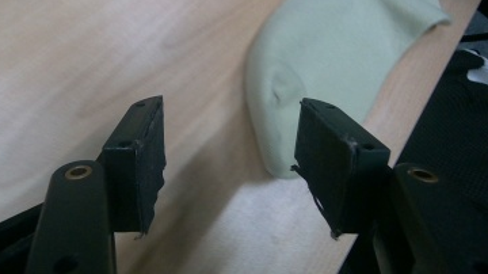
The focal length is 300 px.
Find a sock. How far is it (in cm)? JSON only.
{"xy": [361, 7], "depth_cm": 17.7}
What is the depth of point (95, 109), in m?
0.125
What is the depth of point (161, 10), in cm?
15.0
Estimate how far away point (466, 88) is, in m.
0.205
